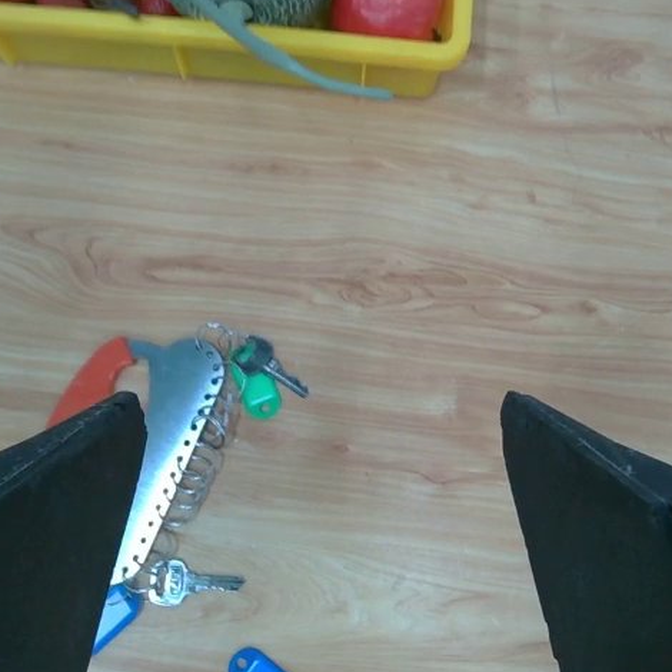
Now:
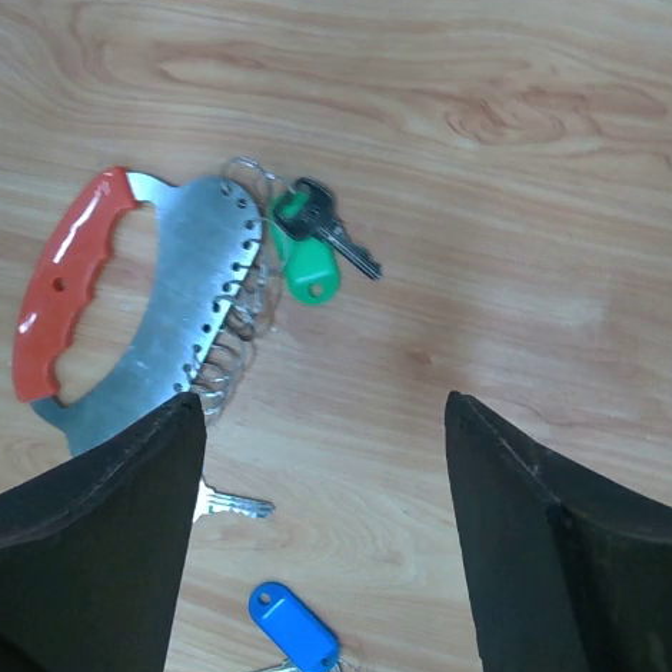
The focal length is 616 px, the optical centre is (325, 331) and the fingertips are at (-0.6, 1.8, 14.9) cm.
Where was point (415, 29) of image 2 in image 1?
[314, 244]
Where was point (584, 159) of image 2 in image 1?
[425, 311]
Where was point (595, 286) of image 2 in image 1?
[447, 387]
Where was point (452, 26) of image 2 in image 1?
[336, 242]
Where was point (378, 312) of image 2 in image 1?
[308, 419]
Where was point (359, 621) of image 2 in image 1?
[320, 669]
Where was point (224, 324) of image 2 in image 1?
[200, 439]
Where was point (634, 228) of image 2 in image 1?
[462, 349]
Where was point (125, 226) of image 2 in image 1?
[123, 378]
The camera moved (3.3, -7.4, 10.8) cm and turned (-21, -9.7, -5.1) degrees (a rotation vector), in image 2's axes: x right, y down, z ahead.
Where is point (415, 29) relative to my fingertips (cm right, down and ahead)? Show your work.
In image 1: (314, 244)
Lens distortion: small, but there's too little parallax to triangulate reliably
Depth by eye ≈ 24.6 cm
Right of the camera = (x − centre x) × depth / focal length = (415 − 325) × 24.6 / 616 = 3.6 cm
Down from the camera = (y − centre y) × depth / focal length = (29 − 331) × 24.6 / 616 = -12.1 cm
Offset = (right, down, depth) − fingertips = (3.6, -12.1, 24.6) − (-0.6, 1.8, 14.9) = (4.2, -13.9, 9.7) cm
Is that point where the fingertips would close? no
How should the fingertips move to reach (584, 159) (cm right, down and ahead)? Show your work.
In image 1: (425, 311)
Lens distortion: small
Without the rotation = (425, 311) rotated by (21, 9.7, 5.1) degrees = (563, 80)
Shift in y = 80 − 159 = -79 px
Pixels from centre = 80 − 331 = -251 px
Depth = (focal length × move down − pixels from centre × move ahead) / shift = (616 × (-7.4) − (-251) × 10.8) / (-79) = (-4558.4 − (-2710.8)) / (-79) = -1847.6 / (-79) = 23.4 cm
Right of the camera = (x − centre x) × depth / focal length = (584 − 325) × 23.4 / 616 = 9.8 cm
Down from the camera = (y − centre y) × depth / focal length = (159 − 331) × 23.4 / 616 = -6.5 cm
Offset = (right, down, depth) − fingertips = (9.8, -6.5, 23.4) − (-0.6, 1.8, 14.9) = (10.4, -8.3, 8.5) cm
Is that point where the fingertips would close? no
